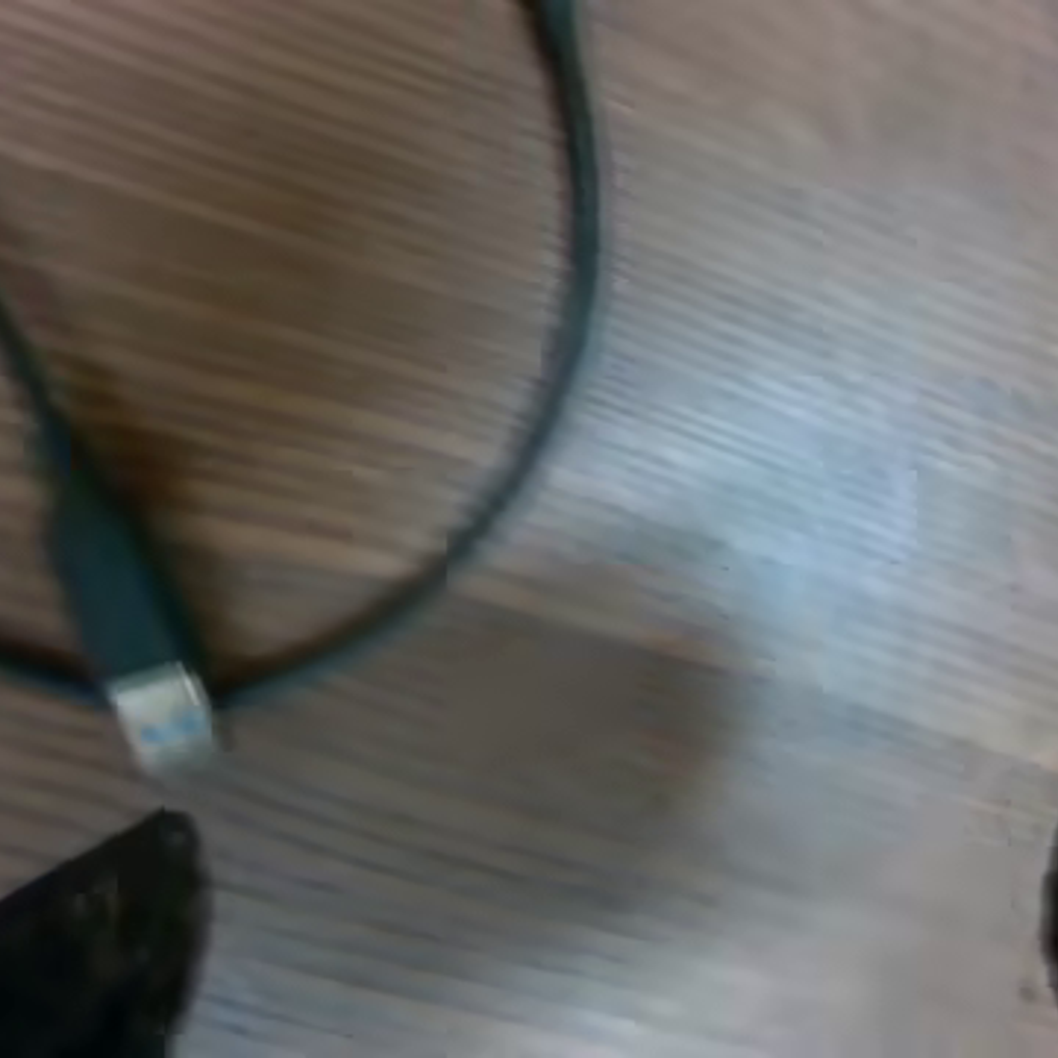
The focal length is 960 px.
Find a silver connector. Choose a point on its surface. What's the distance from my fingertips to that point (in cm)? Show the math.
Where the fingertips would meet: pixel (628, 869), depth ≈ 9.5 cm
Silver connector: pixel (160, 703), depth ≈ 13.8 cm
Ahead = object depth − fingertip depth = 13.8 − 9.5 = 4.3 cm
Right of the fingertips ≈ -6.9 cm
Down from the fingertips ≈ -0.9 cm
Distance = √(ahead² + right² + down²) = √(4.3² + (-6.9)² + (-0.9)²) = 8.2 cm
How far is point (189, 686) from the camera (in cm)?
13.7
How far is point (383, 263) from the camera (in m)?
0.14
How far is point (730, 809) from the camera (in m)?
0.16
